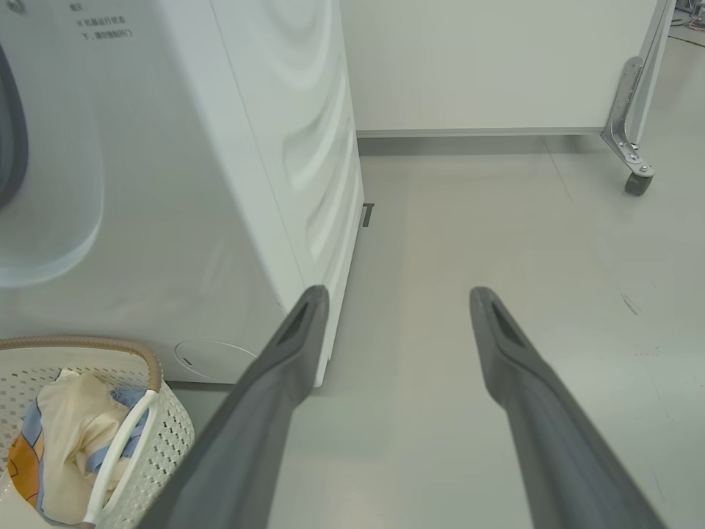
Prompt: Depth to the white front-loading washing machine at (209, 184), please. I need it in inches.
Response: 10.0

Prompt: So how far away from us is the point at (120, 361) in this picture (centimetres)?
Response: 41.9

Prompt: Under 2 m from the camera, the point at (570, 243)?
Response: yep

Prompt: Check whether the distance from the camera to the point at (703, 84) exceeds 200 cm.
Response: nope

